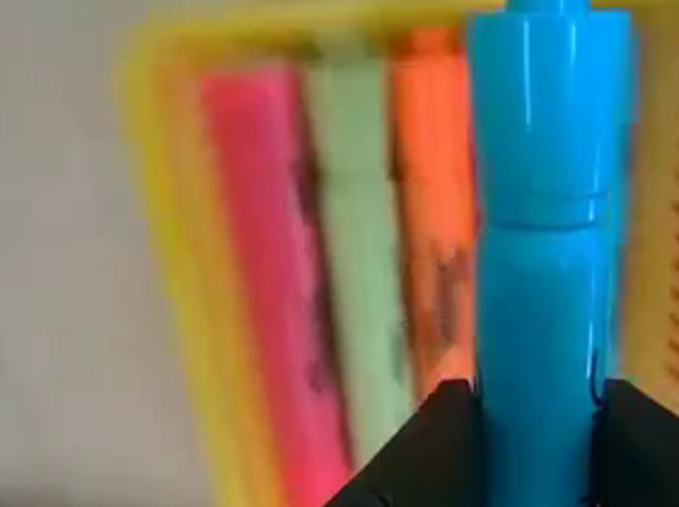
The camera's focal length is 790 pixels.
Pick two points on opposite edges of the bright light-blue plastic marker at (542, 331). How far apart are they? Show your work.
Real size: about 1.5 cm
Edges: (479, 331), (607, 331)
Apparent size = 607 - 479 = 128 px
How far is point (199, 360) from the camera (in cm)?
12.5
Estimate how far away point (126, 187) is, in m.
0.165
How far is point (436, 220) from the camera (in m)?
0.173
